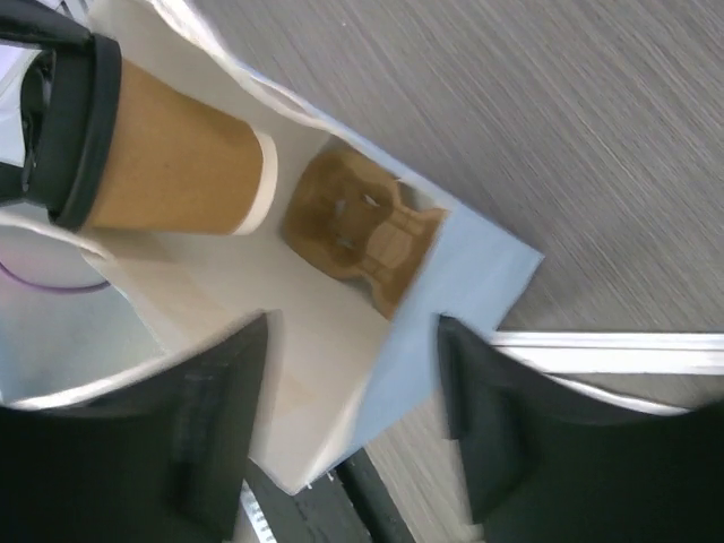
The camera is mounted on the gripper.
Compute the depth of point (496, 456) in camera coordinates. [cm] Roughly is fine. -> I'd say 8 cm.
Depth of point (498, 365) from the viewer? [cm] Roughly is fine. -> Around 10 cm.
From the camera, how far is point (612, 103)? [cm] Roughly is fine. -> The camera is 36 cm from point (612, 103).
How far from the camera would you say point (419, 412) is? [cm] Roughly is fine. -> 42 cm from the camera.
